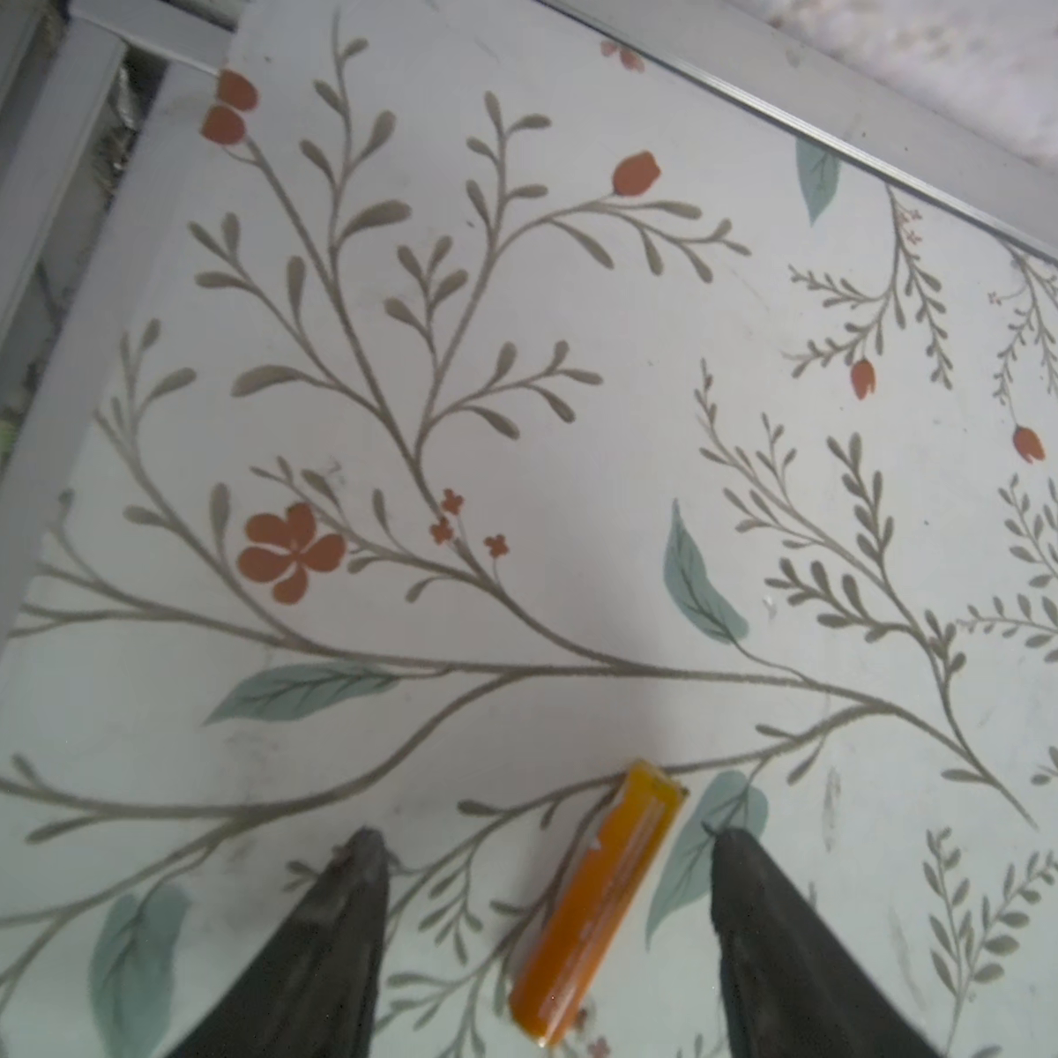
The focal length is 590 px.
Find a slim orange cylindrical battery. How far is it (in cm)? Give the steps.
Pixel: (599, 906)
Edges: (564, 889), (623, 919)
Size in the image = √((623 - 564)² + (919 - 889)²) = 66 px
True size ≈ 1.1 cm
Distance from the camera = focal length · true size / size in the image = 590 · 1.1 / 66 = 9.8 cm
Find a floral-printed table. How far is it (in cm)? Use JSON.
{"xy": [672, 412], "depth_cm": 11.7}
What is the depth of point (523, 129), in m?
0.116
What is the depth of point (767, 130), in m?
0.127
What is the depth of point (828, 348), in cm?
12.6
